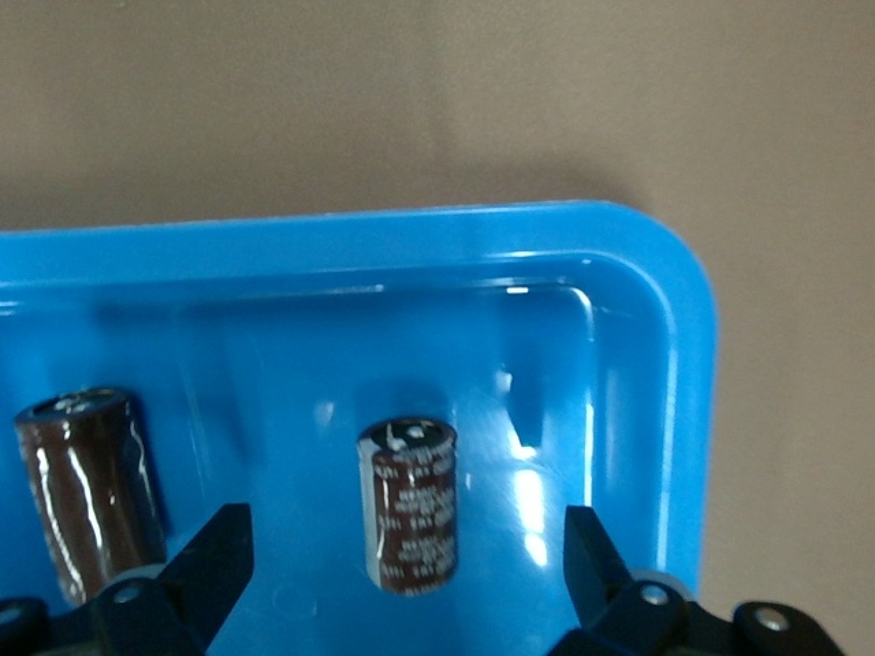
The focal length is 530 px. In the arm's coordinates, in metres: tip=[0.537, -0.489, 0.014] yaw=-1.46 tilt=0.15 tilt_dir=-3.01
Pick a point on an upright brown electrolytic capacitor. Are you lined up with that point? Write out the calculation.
Upright brown electrolytic capacitor: at (410, 506)
Where the gripper would land: (408, 534)
Gap right in the picture ≈ 0.002 m
Gap up in the picture ≈ 0.016 m
Picture right, in the arm's axes = (cos(yaw), sin(yaw)) = (cos(-1.46), sin(-1.46)) = (0.111, -0.994)
Picture up, in the arm's axes = (-sin(yaw), cos(yaw)) = (0.994, 0.111)
Move = gap right × picture right + gap up × picture up = 0.002 × (0.111, -0.994) + 0.016 × (0.994, 0.111) = (0.016, 0.000) m
Target = tip + move = (0.537, -0.489) + (0.016, 0.000) = (0.553, -0.489) m
Distance to move = √(0.016² + 0.000²) = 0.016 m
Lined up (within 0.02 m)? 0.016 < 0.02, so yes
